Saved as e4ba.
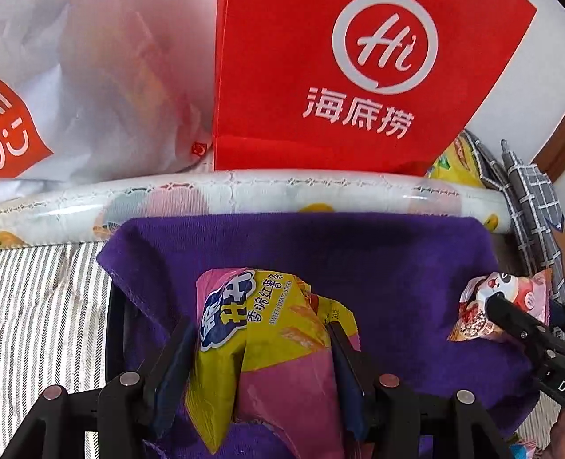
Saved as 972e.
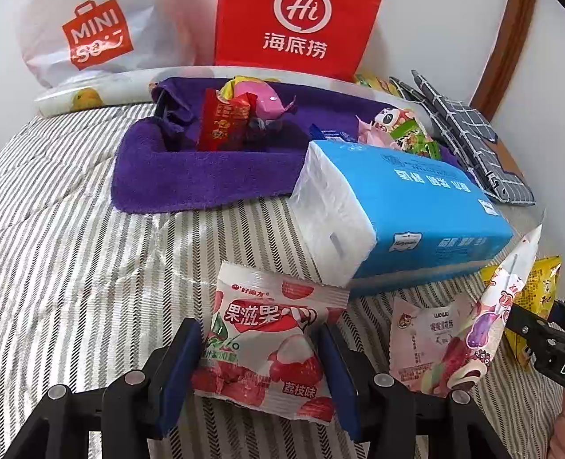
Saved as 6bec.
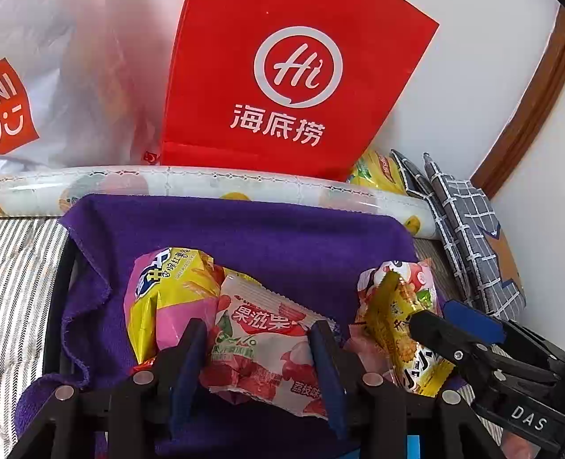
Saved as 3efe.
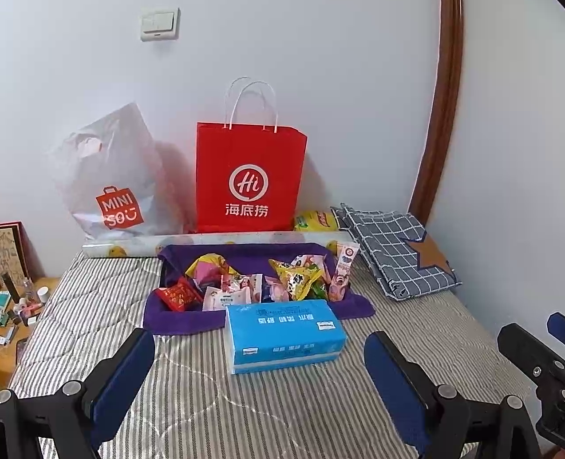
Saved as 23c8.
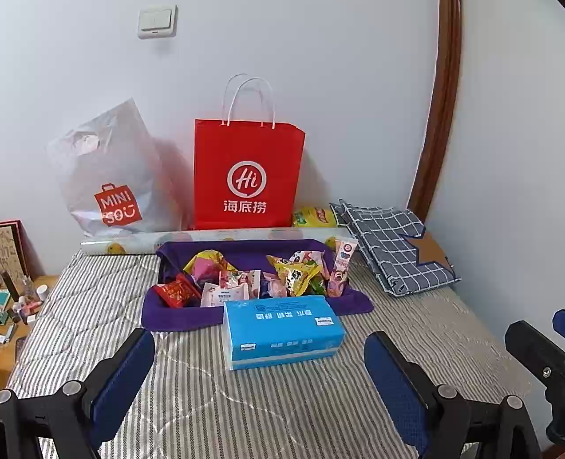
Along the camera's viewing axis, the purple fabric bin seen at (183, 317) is 14.4 in out.
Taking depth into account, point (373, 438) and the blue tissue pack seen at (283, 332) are 7.4 in apart.
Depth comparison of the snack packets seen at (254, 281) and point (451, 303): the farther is point (451, 303).
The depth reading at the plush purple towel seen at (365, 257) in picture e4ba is 8.4 in.
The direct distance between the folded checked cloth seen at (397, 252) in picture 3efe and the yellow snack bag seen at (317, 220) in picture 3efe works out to 9.0 in.
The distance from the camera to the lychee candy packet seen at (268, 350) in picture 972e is 3.8 in.
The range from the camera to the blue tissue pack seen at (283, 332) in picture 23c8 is 13.0 in.
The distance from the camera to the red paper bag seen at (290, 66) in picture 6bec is 8.6 in.
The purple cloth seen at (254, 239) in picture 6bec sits 9.8 in from the camera.
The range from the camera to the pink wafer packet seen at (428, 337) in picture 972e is 4.9 in.
